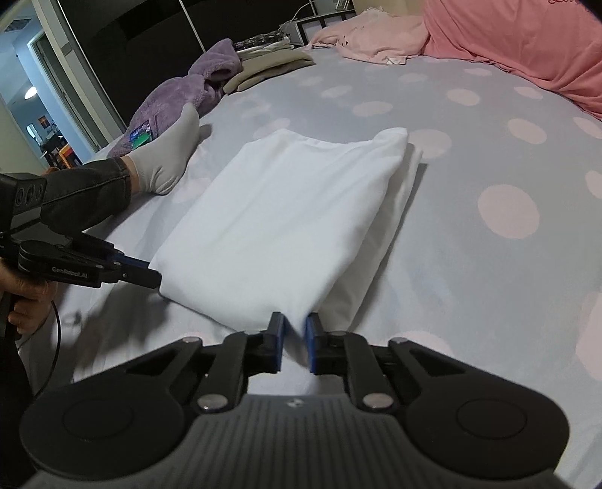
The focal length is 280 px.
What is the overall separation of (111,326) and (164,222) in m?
0.166

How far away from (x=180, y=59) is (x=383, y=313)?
7.191 ft

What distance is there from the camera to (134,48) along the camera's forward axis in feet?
4.459

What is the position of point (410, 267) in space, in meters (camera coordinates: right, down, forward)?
(0.088, 0.009, 0.216)

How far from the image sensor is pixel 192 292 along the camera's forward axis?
0.725 feet

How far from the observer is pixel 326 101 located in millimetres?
486

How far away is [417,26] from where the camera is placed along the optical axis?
552 millimetres

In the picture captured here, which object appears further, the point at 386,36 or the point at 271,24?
the point at 271,24

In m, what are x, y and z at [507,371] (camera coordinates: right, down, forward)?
(0.136, 0.076, 0.139)

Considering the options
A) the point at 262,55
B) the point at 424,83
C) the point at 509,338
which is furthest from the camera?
the point at 262,55

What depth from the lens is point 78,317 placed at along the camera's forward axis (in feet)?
1.027

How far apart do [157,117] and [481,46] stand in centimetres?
85.9

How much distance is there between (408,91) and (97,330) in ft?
2.024

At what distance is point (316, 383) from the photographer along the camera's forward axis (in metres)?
0.181

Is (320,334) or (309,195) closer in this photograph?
(320,334)

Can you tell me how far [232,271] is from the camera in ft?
0.597

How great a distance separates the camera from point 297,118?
0.466 meters
